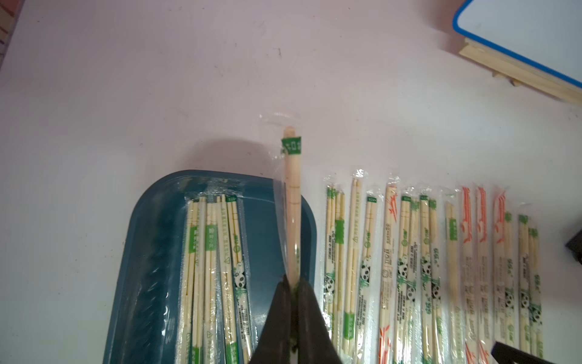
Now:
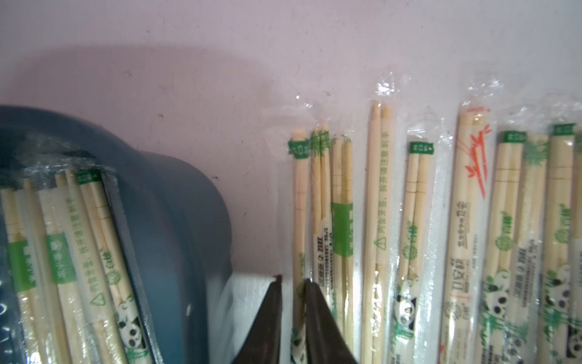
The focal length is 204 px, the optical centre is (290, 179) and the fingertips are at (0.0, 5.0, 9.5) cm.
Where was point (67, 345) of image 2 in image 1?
[205, 285]
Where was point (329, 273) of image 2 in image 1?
[333, 252]
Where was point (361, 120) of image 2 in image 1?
[348, 185]
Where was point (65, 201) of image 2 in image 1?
[220, 209]
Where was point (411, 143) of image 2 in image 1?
[367, 197]
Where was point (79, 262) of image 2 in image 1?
[222, 240]
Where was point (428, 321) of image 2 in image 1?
[375, 278]
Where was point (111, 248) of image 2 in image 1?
[237, 234]
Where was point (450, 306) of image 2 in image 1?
[384, 271]
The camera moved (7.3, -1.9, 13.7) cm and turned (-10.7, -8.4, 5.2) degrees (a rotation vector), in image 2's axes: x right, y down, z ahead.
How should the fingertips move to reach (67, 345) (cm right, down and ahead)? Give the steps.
In image 1: (205, 285)
Lens distortion: small
Corrected for the turn = (205, 285) rotated by (10.7, 8.4, -5.2) degrees = (250, 242)
Disparity in x = 250 - 67 = 183 px
Pixels from centre = 250 - 290 = -40 px
Depth = (focal length * move right - pixels from centre * move ahead) / disparity = (204 * 7.3 - (-40) * 13.7) / 183 = (1489.2 - (-548)) / 183 = 2037.2 / 183 = 11.1 cm
Right of the camera: about -12.2 cm
Down from the camera: about 8.5 cm
Offset = (right, down, depth) - fingertips = (-12.2, 8.5, 11.1) - (0.0, 5.0, 9.5) = (-12.2, 3.5, 1.6) cm
Between the fingers? no
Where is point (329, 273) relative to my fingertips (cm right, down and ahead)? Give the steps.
In image 1: (333, 252)
Lens distortion: small
Corrected for the turn = (333, 252) rotated by (10.7, 8.4, -5.2) degrees = (368, 208)
Disparity in y = 208 - 273 = -65 px
Pixels from centre = 208 - 179 = 29 px
Depth = (focal length * move down - pixels from centre * move ahead) / disparity = (204 * (-1.9) - 29 * 13.7) / (-65) = (-387.6 - 397.3) / (-65) = -784.9 / (-65) = 12.1 cm
Right of the camera: about 2.3 cm
Down from the camera: about 5.2 cm
Offset = (right, down, depth) - fingertips = (2.3, 5.2, 12.1) - (0.0, 5.0, 9.5) = (2.3, 0.2, 2.6) cm
Between the fingers? no
